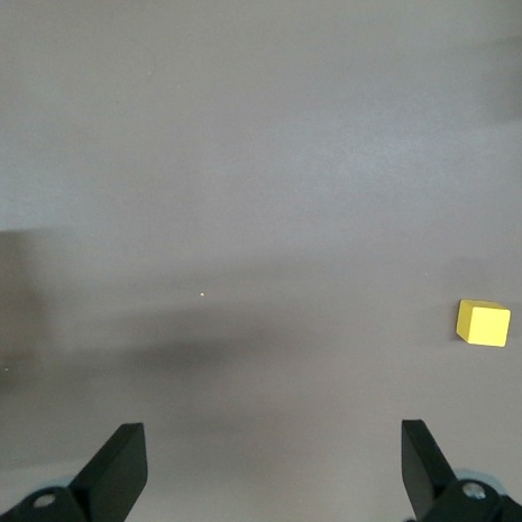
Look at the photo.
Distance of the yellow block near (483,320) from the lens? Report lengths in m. 0.558
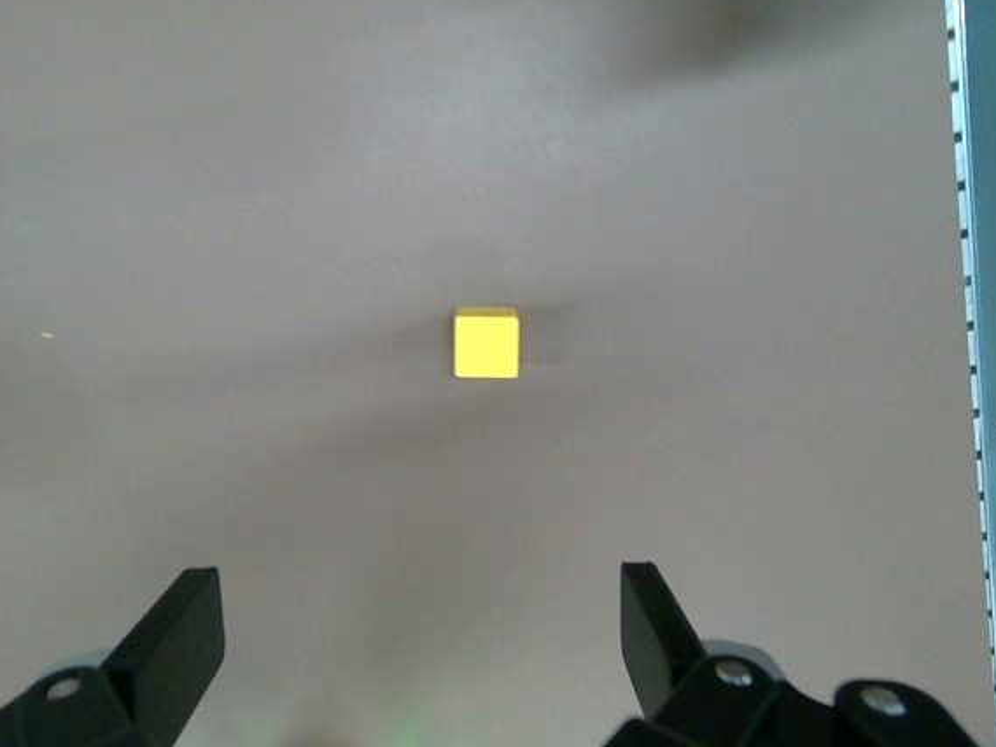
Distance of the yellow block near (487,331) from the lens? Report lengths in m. 0.534
